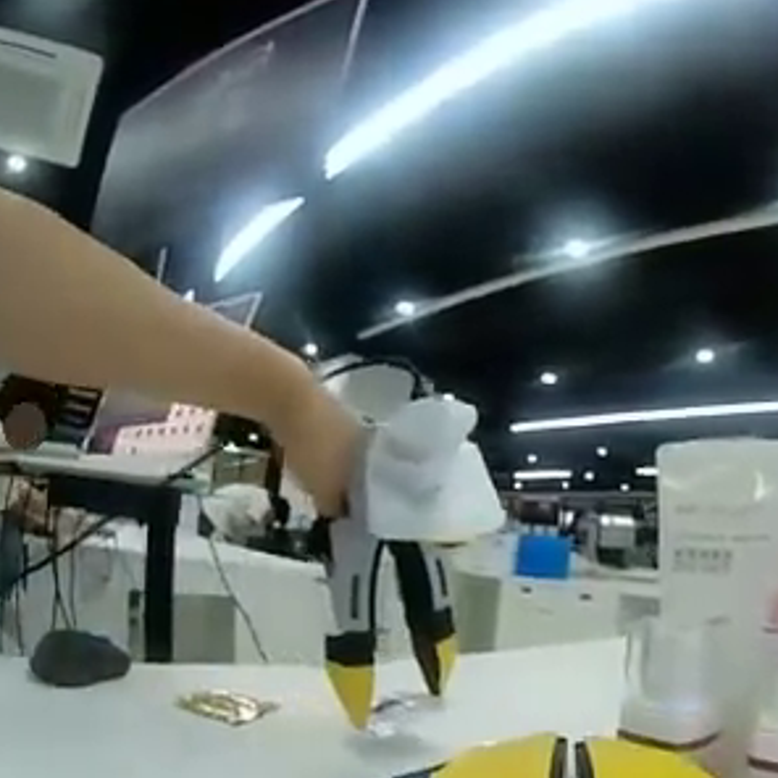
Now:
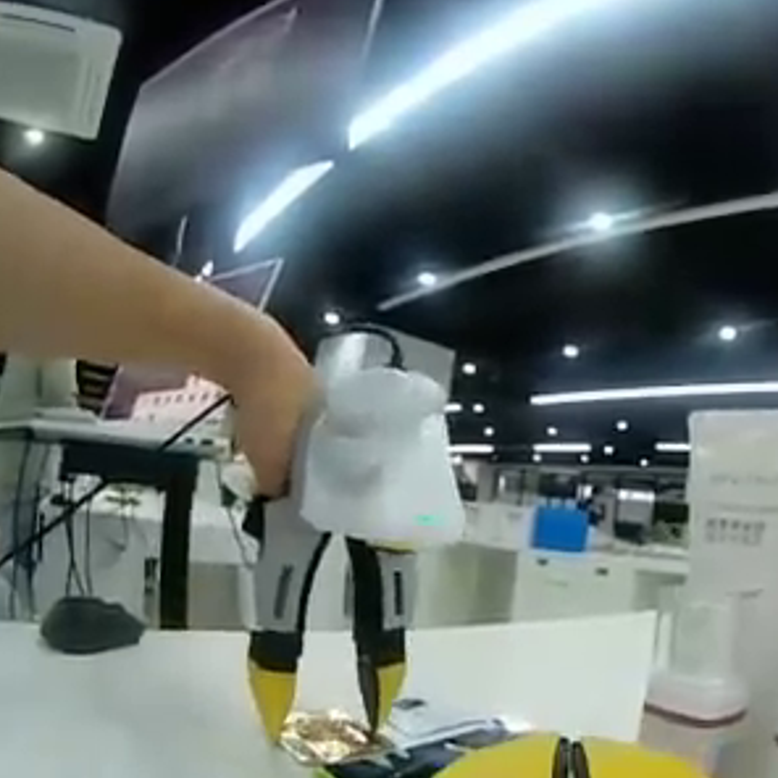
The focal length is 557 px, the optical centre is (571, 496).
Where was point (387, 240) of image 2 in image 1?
[368, 269]
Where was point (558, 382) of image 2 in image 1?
[538, 409]
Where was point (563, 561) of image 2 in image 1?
[547, 588]
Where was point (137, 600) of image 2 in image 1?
[123, 632]
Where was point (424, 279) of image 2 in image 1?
[403, 309]
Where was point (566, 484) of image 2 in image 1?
[548, 511]
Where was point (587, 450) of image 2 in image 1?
[567, 477]
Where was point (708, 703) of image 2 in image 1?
[679, 727]
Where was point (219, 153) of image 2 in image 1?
[201, 182]
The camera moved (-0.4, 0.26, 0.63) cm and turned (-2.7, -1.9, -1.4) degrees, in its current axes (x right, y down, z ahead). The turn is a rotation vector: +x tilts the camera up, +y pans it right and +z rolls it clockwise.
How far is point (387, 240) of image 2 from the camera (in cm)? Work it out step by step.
In image 1: (368, 269)
Lens distortion: too large to triangulate
Depth by eye ≈ 352.9 cm
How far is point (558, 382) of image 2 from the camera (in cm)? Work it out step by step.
In image 1: (538, 409)
Lens distortion: small
Without the rotation = (538, 409) rotated by (2.7, 1.9, 1.4) degrees = (559, 381)
Disparity in x = 559 - 558 = 1 px, too small to triangulate
Depth by eye ≈ 510.2 cm
